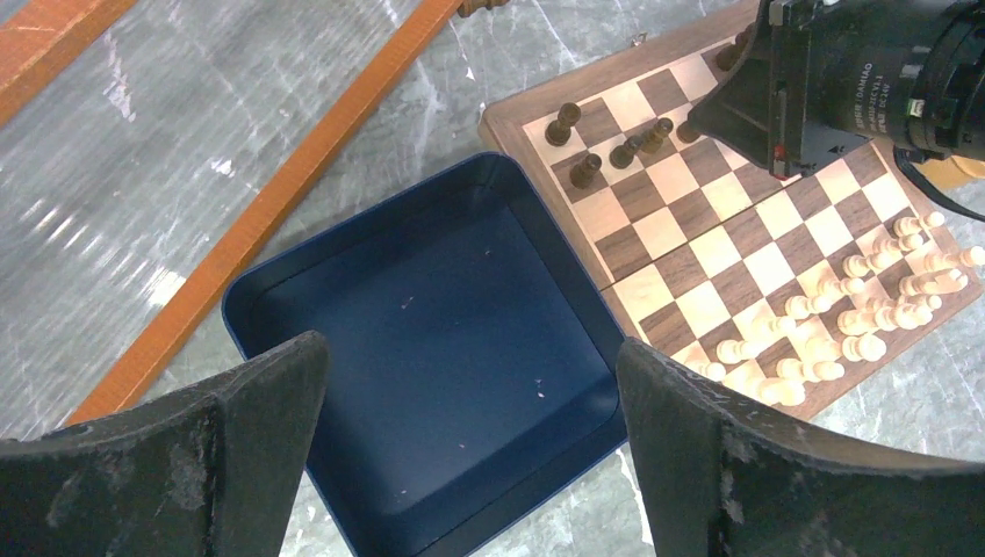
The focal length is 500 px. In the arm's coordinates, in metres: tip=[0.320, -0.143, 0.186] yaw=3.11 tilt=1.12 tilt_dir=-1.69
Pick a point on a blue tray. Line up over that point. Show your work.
Blue tray: pixel (443, 287)
Where the gripper would land: (433, 369)
Error right in the picture ≈ 0.005 m
Error up in the picture ≈ 0.053 m
Picture right, in the arm's axes = (cos(yaw), sin(yaw)) = (cos(3.11), sin(3.11)) = (-1.000, 0.032)
Picture up, in the arm's axes = (-sin(yaw), cos(yaw)) = (-0.032, -1.000)
Move = error right × picture right + error up × picture up = 0.005 × (-1.000, 0.032) + 0.053 × (-0.032, -1.000) = (-0.007, -0.053) m
Goal = tip + move = (0.320, -0.143) + (-0.007, -0.053) = (0.313, -0.196) m
Length of the move = √((-0.007)² + (-0.053)²) = 0.053 m
Lined up already (within 0.02 m)? 0.053 ≥ 0.02, so no
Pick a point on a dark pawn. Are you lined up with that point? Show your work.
Dark pawn: pixel (569, 115)
Where the gripper would land: (433, 369)
Error right in the picture ≈ 0.077 m
Error up in the picture ≈ 0.156 m
Picture right, in the arm's axes = (cos(yaw), sin(yaw)) = (cos(3.11), sin(3.11)) = (-1.000, 0.032)
Picture up, in the arm's axes = (-sin(yaw), cos(yaw)) = (-0.032, -1.000)
Move = error right × picture right + error up × picture up = 0.077 × (-1.000, 0.032) + 0.156 × (-0.032, -1.000) = (-0.082, -0.154) m
Goal = tip + move = (0.320, -0.143) + (-0.082, -0.154) = (0.238, -0.297) m
Length of the move = √((-0.082)² + (-0.154)²) = 0.174 m
Lined up (within 0.02 m)? 0.174 ≥ 0.02, so no
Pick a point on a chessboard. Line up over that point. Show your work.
Chessboard: pixel (781, 279)
Where the gripper would land: (433, 369)
Error right in the picture ≈ 0.240 m
Error up in the picture ≈ 0.065 m
Picture right, in the arm's axes = (cos(yaw), sin(yaw)) = (cos(3.11), sin(3.11)) = (-1.000, 0.032)
Picture up, in the arm's axes = (-sin(yaw), cos(yaw)) = (-0.032, -1.000)
Move = error right × picture right + error up × picture up = 0.240 × (-1.000, 0.032) + 0.065 × (-0.032, -1.000) = (-0.242, -0.057) m
Goal = tip + move = (0.320, -0.143) + (-0.242, -0.057) = (0.078, -0.200) m
Length of the move = √((-0.242)² + (-0.057)²) = 0.249 m
Lined up already (within 0.02 m)? 0.249 ≥ 0.02, so no
